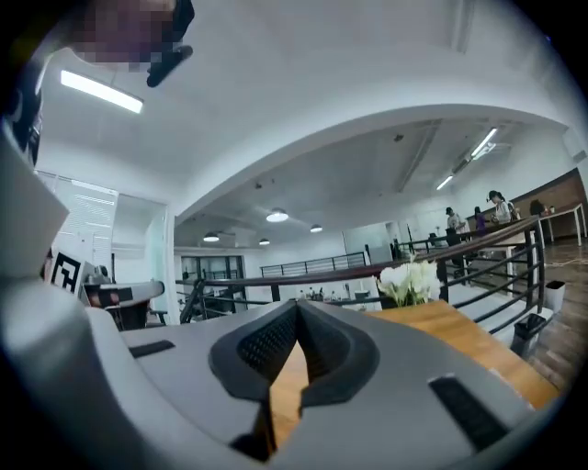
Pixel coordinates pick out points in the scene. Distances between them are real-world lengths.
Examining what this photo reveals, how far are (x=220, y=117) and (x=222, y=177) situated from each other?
1427mm

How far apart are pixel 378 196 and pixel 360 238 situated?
7.272 feet

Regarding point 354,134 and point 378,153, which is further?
point 378,153

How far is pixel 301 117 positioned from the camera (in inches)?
45.21

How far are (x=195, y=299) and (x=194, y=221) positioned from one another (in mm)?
4387

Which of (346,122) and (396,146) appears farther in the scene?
(396,146)

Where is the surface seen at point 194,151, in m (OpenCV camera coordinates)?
(-2.075, -1.690, 2.209)

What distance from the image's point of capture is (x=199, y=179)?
187.8 cm

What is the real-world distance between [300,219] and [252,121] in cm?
568.8

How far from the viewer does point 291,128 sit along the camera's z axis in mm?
1178

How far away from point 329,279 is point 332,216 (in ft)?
19.30

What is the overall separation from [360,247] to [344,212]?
203.1 cm

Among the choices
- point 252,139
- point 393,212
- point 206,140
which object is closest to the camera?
point 252,139

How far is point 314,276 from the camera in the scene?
98.2 cm

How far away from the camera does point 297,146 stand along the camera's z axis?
118.8 cm

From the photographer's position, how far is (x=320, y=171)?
12.788ft

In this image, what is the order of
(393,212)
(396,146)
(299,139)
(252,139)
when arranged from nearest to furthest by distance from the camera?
(299,139)
(252,139)
(396,146)
(393,212)

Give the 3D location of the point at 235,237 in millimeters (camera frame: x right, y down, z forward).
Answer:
(-2446, 145, 5351)

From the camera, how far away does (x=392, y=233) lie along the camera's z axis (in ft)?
20.64

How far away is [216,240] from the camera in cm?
436.5

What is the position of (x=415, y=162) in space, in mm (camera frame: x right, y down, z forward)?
(3818, -2267, 3334)

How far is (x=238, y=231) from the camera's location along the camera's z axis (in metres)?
5.45

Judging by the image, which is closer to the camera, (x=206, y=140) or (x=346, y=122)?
(x=346, y=122)
